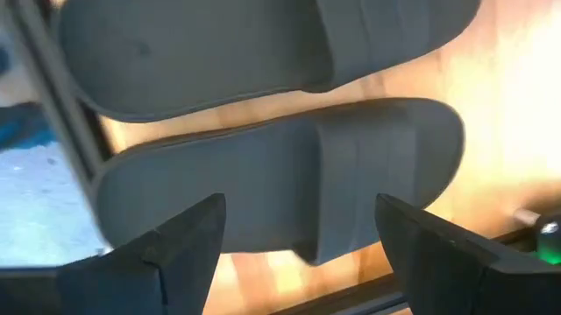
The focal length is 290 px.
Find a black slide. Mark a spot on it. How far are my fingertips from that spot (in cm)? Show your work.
Where the fingertips would meet: at (306, 204), depth ≈ 10.9 cm
Black slide: at (301, 169), depth ≈ 19.4 cm
Forward = object depth − fingertip depth = 19.4 − 10.9 = 8.5 cm
Right of the fingertips ≈ 0.4 cm
Down from the fingertips ≈ -1.0 cm
Total distance = √(forward² + right² + down²) = √(8.5² + 0.4² + (-1.0)²) = 8.6 cm
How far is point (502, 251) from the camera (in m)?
0.06
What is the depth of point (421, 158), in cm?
20.5
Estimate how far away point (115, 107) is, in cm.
15.8
